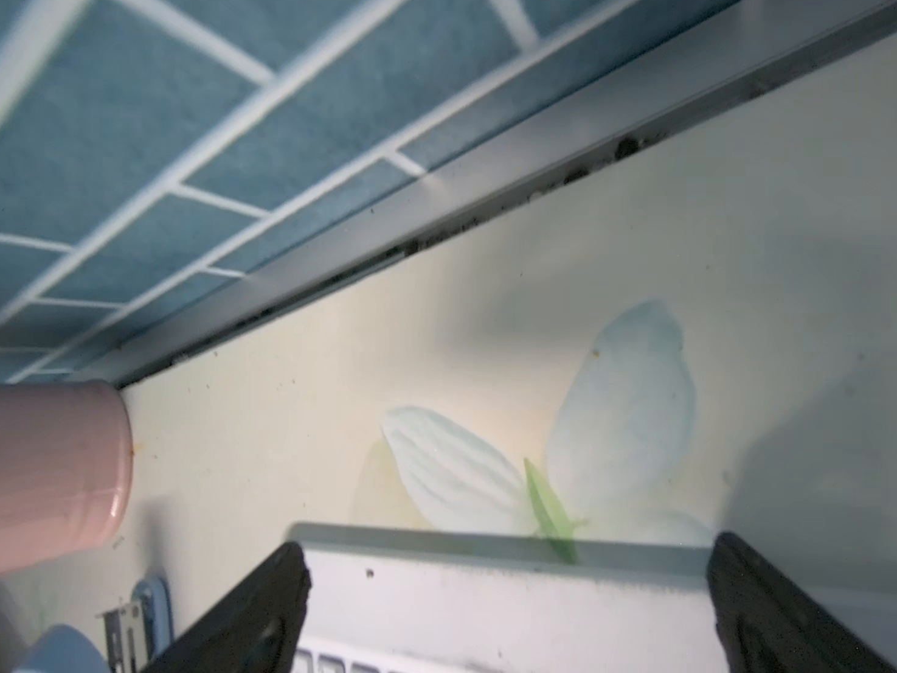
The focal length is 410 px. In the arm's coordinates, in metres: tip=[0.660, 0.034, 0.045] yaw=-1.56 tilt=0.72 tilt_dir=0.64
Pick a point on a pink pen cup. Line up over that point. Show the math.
Pink pen cup: at (19, 456)
Going straight down, the gripper lands at: (544, 514)
Error right in the picture ≈ -0.248 m
Error up in the picture ≈ 0.000 m
Picture right, in the arm's axes = (cos(yaw), sin(yaw)) = (cos(-1.56), sin(-1.56)) = (0.011, -1.000)
Picture up, in the arm's axes = (-sin(yaw), cos(yaw)) = (1.000, 0.011)
Move = error right · picture right + error up · picture up = -0.248 · (0.011, -1.000) + 0.000 · (1.000, 0.011) = (-0.003, 0.248) m
Goal = tip + move = (0.660, 0.034) + (-0.003, 0.248) = (0.657, 0.282) m
Distance to move = √((-0.003)² + 0.248²) = 0.248 m
Lined up already (within 0.02 m)? 0.248 ≥ 0.02, so no
